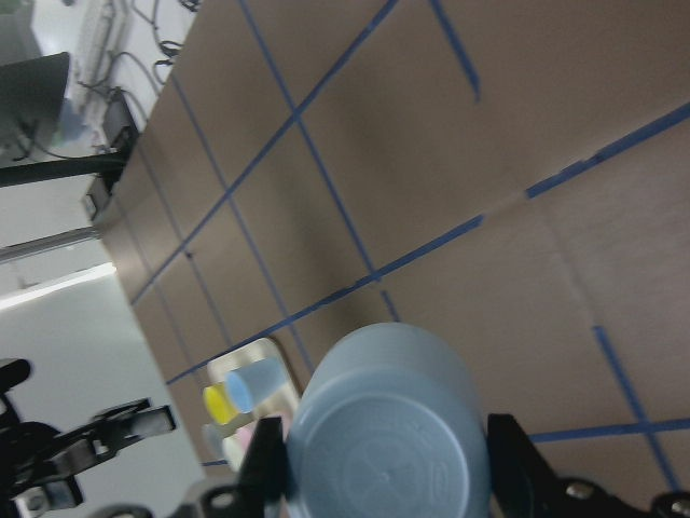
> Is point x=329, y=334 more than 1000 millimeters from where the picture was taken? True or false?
false
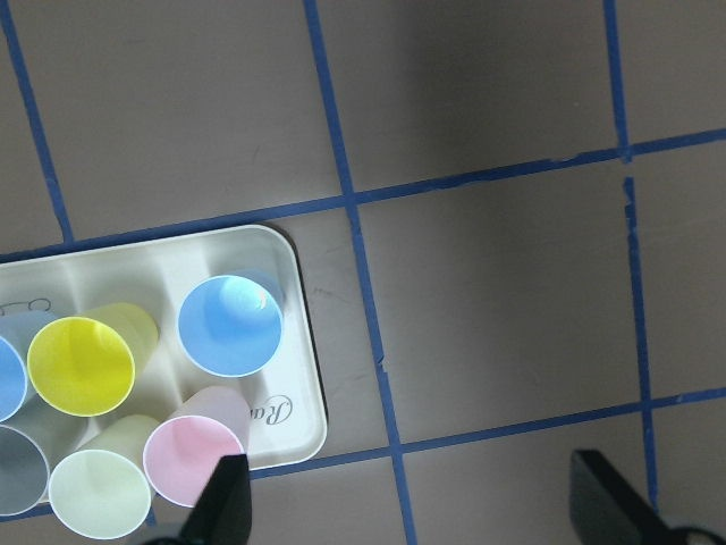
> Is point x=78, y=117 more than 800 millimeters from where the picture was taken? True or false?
false
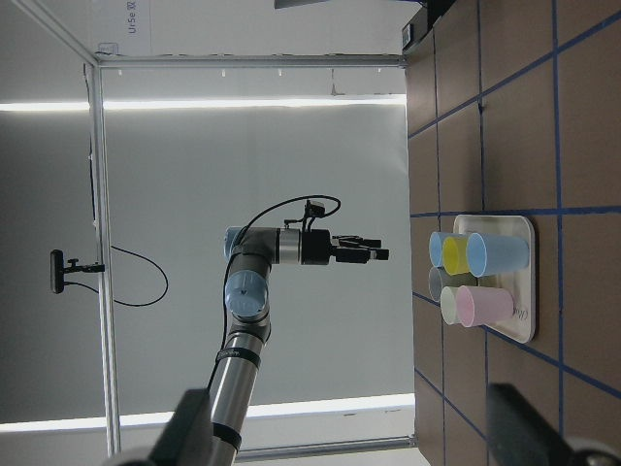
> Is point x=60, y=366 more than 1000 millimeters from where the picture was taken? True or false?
true
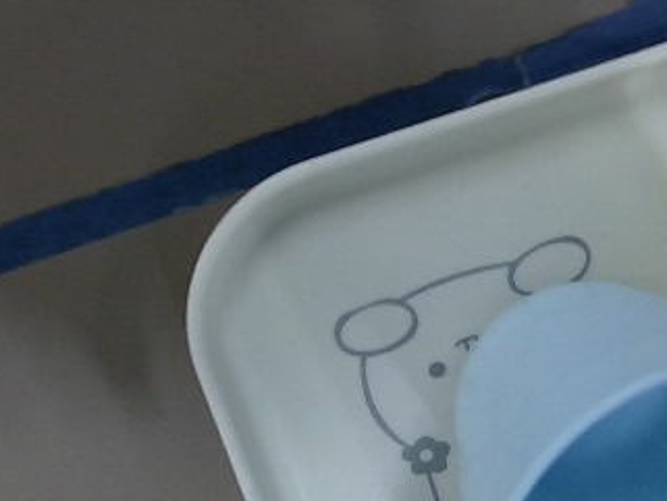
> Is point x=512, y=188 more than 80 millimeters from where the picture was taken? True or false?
true
